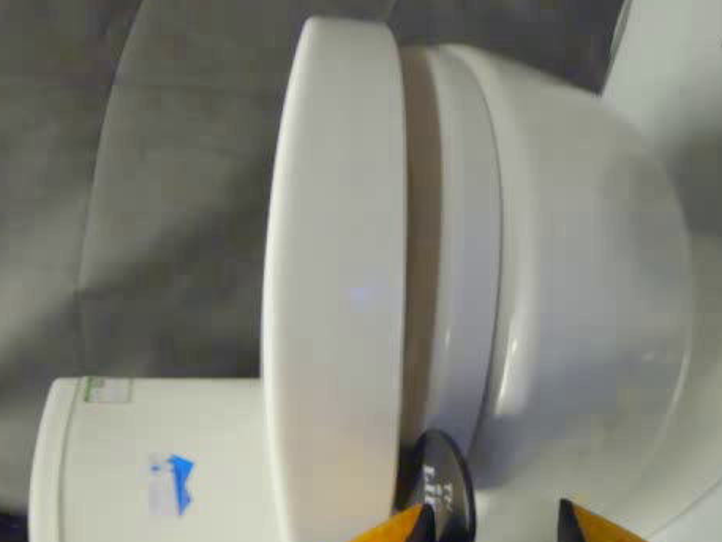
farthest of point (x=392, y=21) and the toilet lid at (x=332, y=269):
Point (x=392, y=21)
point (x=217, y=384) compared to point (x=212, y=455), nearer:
Point (x=212, y=455)
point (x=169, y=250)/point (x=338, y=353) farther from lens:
Point (x=169, y=250)
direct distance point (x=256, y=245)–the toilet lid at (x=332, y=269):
62.9 cm
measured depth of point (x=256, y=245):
74.1 cm
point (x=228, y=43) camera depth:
64.4 cm
